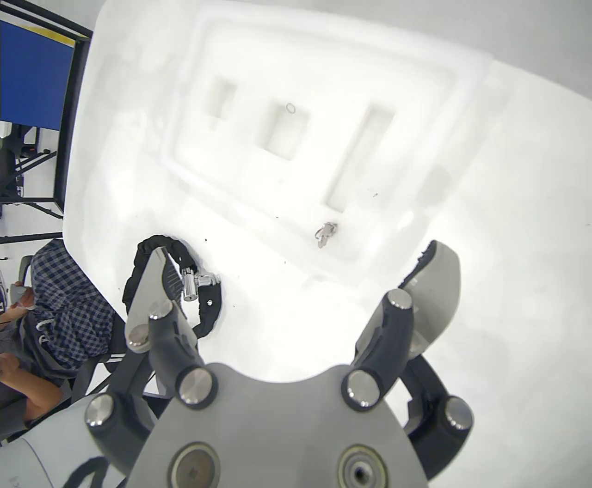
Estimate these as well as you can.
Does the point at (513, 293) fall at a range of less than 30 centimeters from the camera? yes
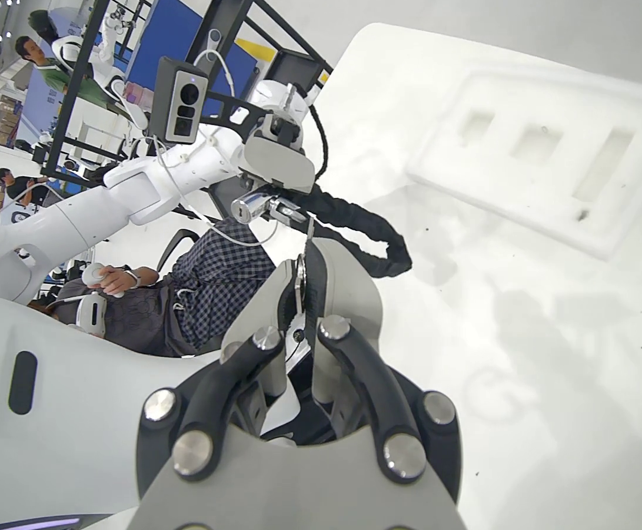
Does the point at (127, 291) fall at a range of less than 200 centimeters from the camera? yes
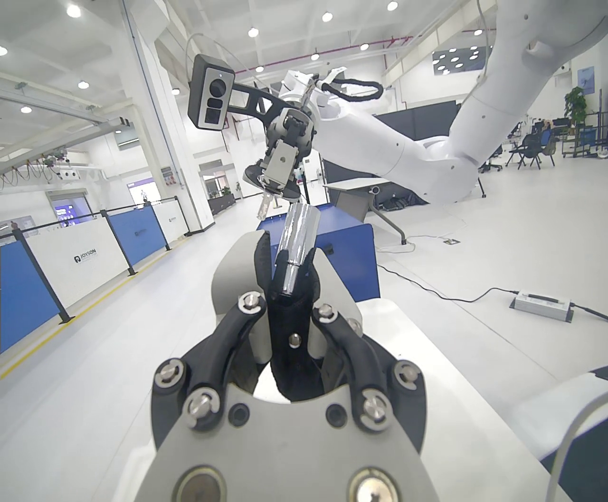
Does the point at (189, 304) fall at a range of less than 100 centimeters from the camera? no
